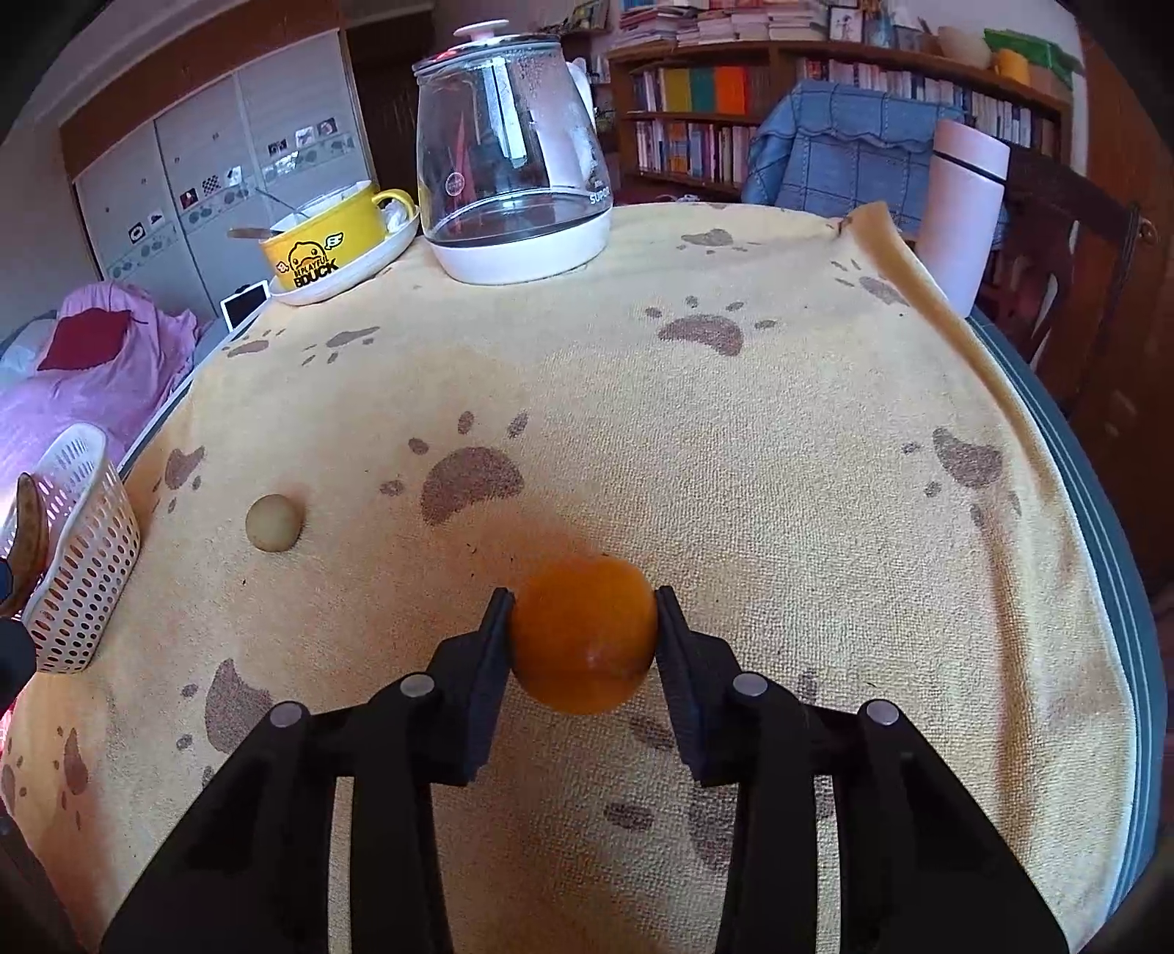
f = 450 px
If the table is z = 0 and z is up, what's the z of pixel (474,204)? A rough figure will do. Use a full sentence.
Relative to the table, the height of pixel (474,204) is 0.06m.

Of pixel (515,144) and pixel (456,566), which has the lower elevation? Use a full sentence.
The one that's lower is pixel (456,566).

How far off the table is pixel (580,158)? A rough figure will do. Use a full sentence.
Relative to the table, the height of pixel (580,158) is 0.08m.

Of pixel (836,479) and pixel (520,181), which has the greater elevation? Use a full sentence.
The one that's higher is pixel (520,181).

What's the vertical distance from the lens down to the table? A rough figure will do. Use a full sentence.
The lens's height over the table is 0.14m.

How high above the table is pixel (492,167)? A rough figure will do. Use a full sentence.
Relative to the table, the height of pixel (492,167) is 0.08m.

